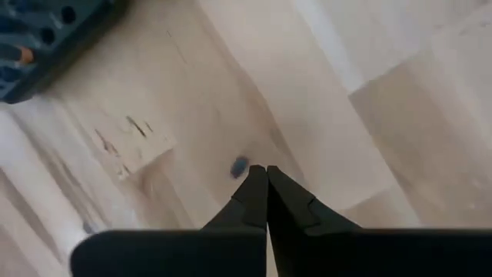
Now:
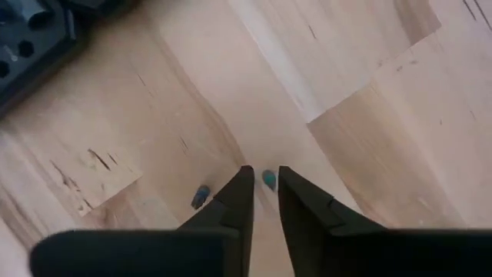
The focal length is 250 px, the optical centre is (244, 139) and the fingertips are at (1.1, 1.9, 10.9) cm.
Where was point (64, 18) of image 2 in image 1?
out of view
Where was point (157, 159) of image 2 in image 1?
[192, 129]
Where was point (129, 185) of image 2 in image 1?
[164, 153]
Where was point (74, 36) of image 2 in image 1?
[113, 1]
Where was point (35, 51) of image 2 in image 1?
[77, 17]
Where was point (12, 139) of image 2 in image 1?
[59, 105]
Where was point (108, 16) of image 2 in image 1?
out of view
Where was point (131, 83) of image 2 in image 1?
[168, 52]
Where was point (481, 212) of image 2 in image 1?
out of view
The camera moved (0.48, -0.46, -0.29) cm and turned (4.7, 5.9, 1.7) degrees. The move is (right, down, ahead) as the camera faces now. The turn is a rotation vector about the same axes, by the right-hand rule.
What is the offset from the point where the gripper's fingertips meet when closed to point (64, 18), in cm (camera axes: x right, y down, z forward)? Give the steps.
Match in image 1: out of view, so can't triangulate
Depth ≈ 11.6 cm
Right of the camera ≈ -8.5 cm
Down from the camera ≈ -5.7 cm
Offset = (right, down, depth) − fingertips = (-8.5, -5.7, 11.6) − (1.1, 1.9, 10.9) = (-9.6, -7.6, 0.7) cm
Between the fingers? no
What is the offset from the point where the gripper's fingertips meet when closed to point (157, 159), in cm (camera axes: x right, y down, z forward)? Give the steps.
Match in image 1: (192, 129)
Lens distortion: small
Corrected for the turn = (192, 129) rotated by (-4.7, -5.9, -1.7) degrees = (164, 152)
Disparity in x = 164 − 157 = 7 px, too small to triangulate
Depth ≈ 13.6 cm
Right of the camera = (x − centre x) × depth / focal length = (157 − 244) × 13.6 / 250 = -4.7 cm
Down from the camera = (y − centre y) × depth / focal length = (159 − 139) × 13.6 / 250 = 1.1 cm
Offset = (right, down, depth) − fingertips = (-4.7, 1.1, 13.6) − (1.1, 1.9, 10.9) = (-5.8, -0.8, 2.7) cm
Between the fingers? no
